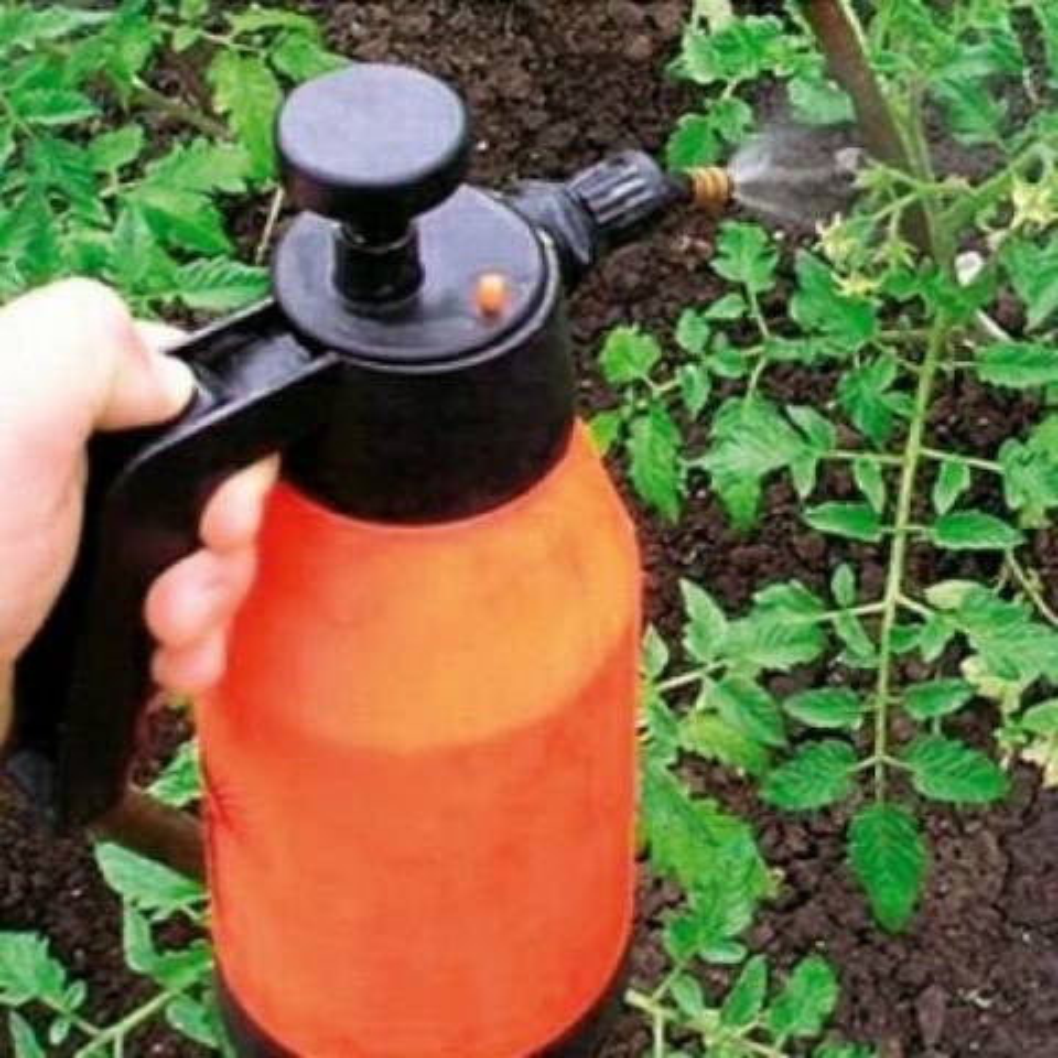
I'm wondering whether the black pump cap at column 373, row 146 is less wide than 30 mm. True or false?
False

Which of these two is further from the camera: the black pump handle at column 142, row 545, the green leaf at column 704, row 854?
Looks like the green leaf.

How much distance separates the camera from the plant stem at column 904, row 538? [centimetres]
Approximately 164.6 cm.

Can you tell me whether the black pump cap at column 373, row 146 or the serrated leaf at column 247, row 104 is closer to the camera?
The black pump cap, by the look of it.

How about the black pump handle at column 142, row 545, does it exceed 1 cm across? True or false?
True

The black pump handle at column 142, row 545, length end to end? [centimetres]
Maybe 14.7 cm.

